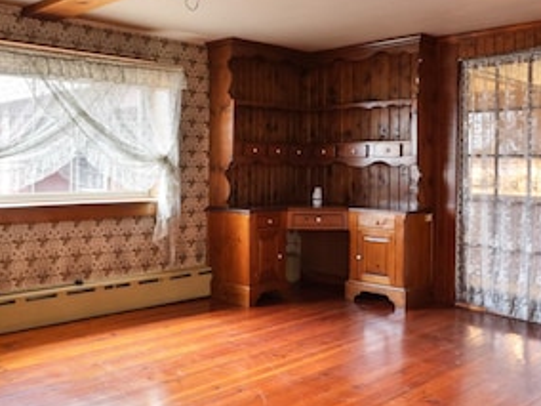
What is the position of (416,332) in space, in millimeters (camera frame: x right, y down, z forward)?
(985, 907, 4569)

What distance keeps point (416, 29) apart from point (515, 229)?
1751 mm

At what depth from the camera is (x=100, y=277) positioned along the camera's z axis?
457cm

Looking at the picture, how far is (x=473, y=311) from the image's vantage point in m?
5.29

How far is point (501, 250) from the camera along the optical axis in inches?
203

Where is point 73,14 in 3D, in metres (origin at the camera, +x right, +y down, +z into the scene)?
(-1.37, -1.32, 3.87)

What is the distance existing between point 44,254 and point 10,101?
1150 mm

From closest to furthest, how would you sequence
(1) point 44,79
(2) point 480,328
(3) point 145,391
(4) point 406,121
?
1. (3) point 145,391
2. (1) point 44,79
3. (2) point 480,328
4. (4) point 406,121

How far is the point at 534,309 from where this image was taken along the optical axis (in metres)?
5.03

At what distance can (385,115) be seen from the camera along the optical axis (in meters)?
5.79

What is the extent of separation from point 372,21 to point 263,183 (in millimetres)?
1849

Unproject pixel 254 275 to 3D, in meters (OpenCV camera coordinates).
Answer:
(-0.17, 0.61, 5.18)

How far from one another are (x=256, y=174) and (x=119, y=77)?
1763mm

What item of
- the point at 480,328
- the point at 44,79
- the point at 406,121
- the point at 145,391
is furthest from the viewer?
the point at 406,121

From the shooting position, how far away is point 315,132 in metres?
6.17

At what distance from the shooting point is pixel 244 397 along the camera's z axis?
3133 mm

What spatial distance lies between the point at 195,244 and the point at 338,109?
198 centimetres

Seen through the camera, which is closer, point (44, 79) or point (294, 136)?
point (44, 79)

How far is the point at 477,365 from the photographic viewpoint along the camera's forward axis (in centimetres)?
390

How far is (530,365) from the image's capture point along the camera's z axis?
3.97 m

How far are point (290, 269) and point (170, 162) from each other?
192 centimetres

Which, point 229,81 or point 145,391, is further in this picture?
point 229,81
